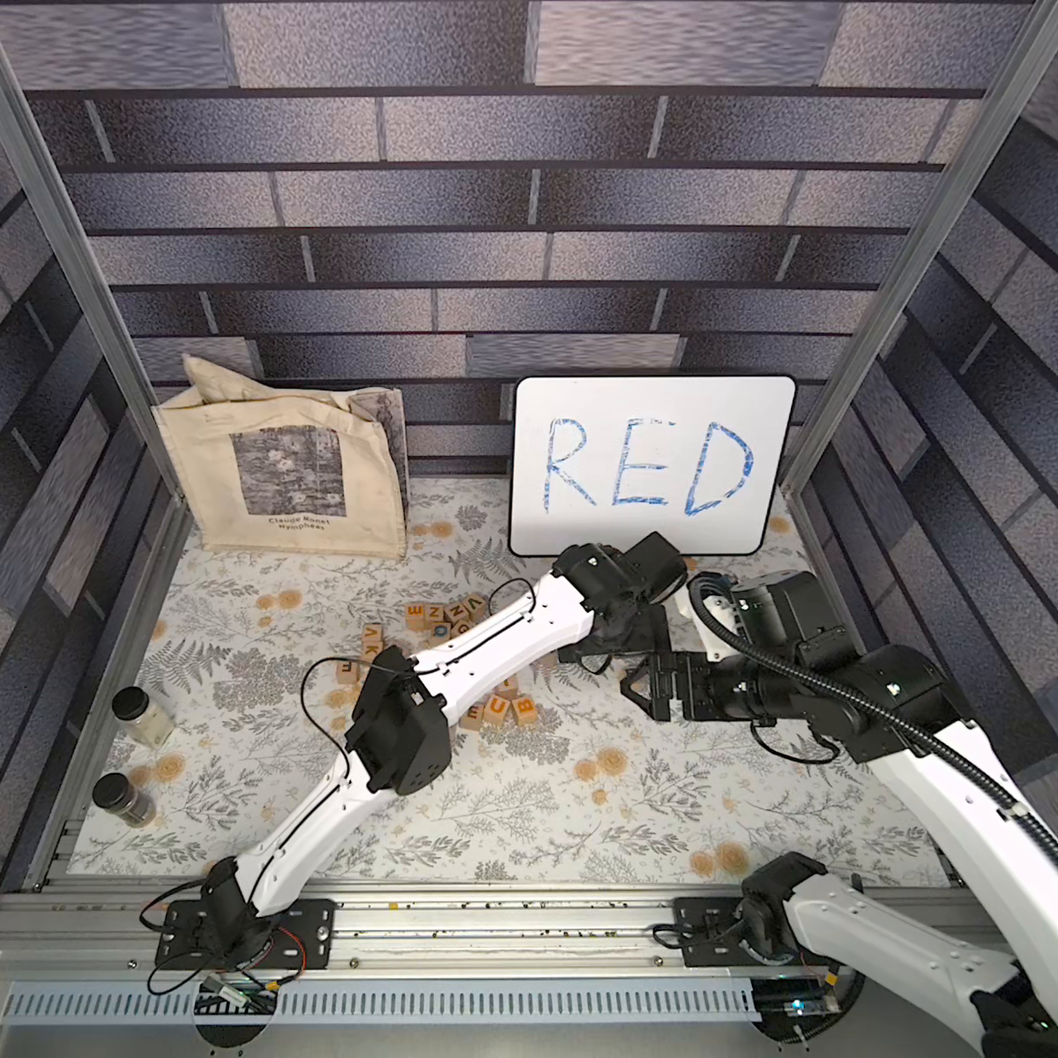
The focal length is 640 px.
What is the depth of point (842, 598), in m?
1.125
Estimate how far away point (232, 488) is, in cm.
102.9
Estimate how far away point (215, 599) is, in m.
1.065
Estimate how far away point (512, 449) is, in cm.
97.4
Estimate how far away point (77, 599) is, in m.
0.945
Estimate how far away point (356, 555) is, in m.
1.114
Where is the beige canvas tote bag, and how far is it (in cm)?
(257, 465), 100.8 cm
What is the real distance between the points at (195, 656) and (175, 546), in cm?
25.3
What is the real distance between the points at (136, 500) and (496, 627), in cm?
80.9
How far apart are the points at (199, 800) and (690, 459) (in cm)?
85.7
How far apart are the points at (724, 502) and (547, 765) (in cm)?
49.4
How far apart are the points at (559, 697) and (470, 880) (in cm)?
27.9
